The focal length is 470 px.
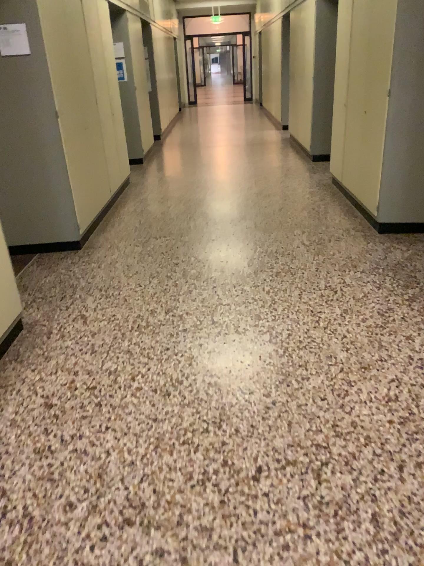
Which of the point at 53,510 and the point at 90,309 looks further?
the point at 90,309

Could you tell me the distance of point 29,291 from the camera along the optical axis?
136 inches

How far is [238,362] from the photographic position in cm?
251

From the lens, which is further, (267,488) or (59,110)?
(59,110)

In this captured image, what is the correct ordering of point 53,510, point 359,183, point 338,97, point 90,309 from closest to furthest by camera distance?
point 53,510 < point 90,309 < point 359,183 < point 338,97

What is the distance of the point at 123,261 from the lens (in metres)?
3.91

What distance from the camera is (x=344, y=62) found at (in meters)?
4.60

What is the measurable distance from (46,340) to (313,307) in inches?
66.0

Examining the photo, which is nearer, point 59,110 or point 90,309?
point 90,309

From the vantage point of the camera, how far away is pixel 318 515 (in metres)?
1.64

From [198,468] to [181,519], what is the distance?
23 cm

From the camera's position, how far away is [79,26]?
4266 mm

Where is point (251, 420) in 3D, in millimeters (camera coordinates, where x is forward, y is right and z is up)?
(2096, 183, -643)

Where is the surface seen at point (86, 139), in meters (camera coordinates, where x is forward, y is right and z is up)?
(4.46, -1.19, 1.31)

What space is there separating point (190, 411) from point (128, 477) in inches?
17.3

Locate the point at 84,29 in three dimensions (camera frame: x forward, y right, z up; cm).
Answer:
(438, -119, 232)

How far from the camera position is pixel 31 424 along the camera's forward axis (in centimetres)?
216

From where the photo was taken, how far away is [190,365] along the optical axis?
2.52 metres

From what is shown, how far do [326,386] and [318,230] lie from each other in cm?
226

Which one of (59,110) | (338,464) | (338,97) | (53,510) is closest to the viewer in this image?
(53,510)

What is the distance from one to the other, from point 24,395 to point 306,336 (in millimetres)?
1558

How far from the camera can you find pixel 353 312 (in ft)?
9.54

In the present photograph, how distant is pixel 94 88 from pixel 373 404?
164 inches
